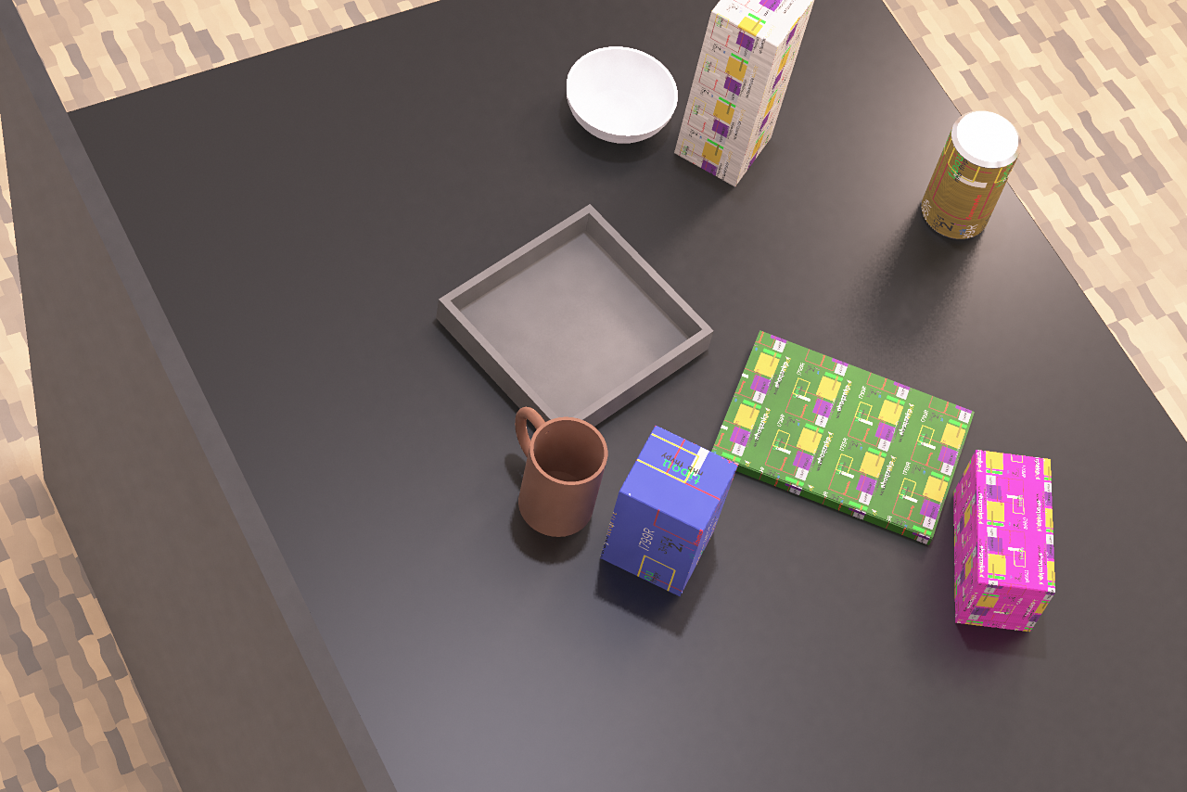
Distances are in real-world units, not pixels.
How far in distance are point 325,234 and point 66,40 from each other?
1.068 m

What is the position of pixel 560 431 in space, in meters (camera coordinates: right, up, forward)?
(-0.028, -0.030, 2.091)

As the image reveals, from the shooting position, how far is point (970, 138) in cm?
225.4

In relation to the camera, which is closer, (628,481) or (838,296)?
(628,481)

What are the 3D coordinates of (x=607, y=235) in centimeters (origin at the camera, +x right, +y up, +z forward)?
(1.3, 14.8, 226.1)

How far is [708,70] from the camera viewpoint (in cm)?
223.9

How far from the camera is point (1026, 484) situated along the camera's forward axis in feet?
6.954

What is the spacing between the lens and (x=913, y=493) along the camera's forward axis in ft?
7.140

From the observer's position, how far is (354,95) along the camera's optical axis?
234.0 cm

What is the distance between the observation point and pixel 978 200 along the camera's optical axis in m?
2.288

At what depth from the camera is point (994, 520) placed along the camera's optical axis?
209.6 centimetres

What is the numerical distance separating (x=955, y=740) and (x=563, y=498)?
0.388 meters

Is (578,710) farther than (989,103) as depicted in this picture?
No

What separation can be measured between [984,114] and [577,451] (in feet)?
1.673

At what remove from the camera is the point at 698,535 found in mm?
2013

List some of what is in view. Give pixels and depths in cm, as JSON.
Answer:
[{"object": "box", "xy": [1003, 541], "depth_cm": 208.7}, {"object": "tray", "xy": [574, 322], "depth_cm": 223.5}]

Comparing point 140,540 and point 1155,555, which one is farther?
point 140,540

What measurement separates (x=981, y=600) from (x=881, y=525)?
0.124 m
